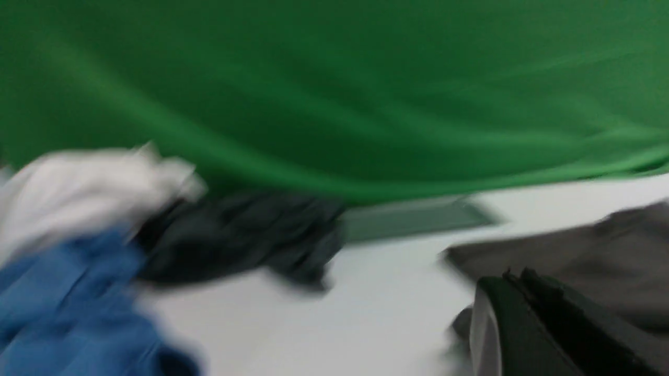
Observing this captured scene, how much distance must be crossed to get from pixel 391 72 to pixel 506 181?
0.240 meters

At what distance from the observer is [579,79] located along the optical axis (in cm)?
69.0

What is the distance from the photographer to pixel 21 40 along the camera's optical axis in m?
0.572

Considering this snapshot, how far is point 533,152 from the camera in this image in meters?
0.705

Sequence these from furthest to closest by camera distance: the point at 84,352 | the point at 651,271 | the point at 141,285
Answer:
the point at 141,285
the point at 651,271
the point at 84,352

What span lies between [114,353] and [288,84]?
393 millimetres

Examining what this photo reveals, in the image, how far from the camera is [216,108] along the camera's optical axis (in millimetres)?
611

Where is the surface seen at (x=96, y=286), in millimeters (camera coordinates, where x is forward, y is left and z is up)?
(425, 215, -83)

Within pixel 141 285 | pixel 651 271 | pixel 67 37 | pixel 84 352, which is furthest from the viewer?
pixel 67 37

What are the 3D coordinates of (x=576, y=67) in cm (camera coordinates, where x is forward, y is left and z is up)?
(68.5, -34.7, 18.3)

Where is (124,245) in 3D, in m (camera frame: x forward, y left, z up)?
(0.480, 0.214, -0.053)

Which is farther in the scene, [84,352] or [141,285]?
[141,285]

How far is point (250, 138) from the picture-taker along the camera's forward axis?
0.630 meters

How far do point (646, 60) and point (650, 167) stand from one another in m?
0.162

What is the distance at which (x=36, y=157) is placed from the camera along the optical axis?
0.620m

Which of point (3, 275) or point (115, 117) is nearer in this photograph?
point (3, 275)

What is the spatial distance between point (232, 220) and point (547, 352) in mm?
477

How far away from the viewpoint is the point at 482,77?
0.664 metres

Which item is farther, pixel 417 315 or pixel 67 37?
pixel 67 37

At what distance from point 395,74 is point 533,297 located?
0.570 meters

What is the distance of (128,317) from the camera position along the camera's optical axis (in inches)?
15.38

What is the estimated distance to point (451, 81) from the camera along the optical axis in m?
0.658

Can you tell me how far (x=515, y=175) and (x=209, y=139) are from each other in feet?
1.462
